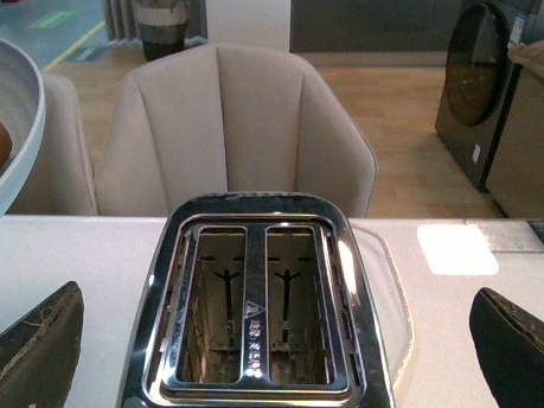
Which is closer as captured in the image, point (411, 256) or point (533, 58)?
point (411, 256)

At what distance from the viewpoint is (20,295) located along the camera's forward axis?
58.0 cm

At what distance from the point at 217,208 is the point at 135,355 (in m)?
0.156

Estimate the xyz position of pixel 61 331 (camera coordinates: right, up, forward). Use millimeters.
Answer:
(-39, -24, 85)

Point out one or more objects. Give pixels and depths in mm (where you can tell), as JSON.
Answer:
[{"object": "washing machine", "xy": [477, 67]}, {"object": "toaster", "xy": [255, 322], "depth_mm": 300}, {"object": "beige chair", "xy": [237, 120], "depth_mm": 902}]

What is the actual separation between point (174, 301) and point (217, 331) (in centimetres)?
14.9

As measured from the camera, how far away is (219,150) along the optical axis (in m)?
0.911

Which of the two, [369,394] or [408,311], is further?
[408,311]

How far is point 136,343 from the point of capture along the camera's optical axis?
0.287 metres

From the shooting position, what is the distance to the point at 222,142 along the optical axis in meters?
0.912

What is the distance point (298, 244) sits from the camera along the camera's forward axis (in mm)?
393

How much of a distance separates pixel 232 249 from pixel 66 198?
1.584 feet

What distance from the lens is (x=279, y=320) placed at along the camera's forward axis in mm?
450

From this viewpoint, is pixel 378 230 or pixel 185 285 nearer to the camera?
pixel 185 285

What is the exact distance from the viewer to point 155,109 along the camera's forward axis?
0.835 meters

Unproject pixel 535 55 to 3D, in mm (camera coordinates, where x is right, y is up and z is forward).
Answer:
(942, 535, 1745)

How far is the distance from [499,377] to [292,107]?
0.828 metres

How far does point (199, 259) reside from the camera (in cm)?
37.3
